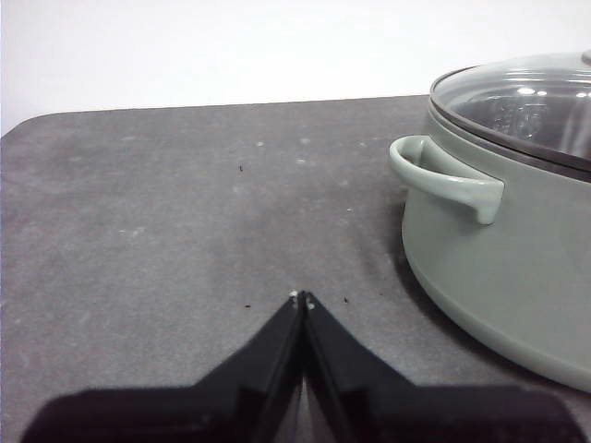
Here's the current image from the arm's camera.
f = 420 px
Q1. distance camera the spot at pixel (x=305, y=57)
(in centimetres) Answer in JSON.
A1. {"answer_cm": 72.8}

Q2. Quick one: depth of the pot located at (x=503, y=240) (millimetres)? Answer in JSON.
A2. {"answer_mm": 214}

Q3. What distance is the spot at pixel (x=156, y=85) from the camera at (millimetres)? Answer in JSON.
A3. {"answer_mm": 725}

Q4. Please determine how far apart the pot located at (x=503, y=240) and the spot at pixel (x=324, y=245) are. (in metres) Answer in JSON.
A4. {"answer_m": 0.177}

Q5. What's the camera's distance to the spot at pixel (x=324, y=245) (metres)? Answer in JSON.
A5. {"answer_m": 0.370}

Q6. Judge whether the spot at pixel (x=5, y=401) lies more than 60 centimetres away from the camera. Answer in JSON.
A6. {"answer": false}

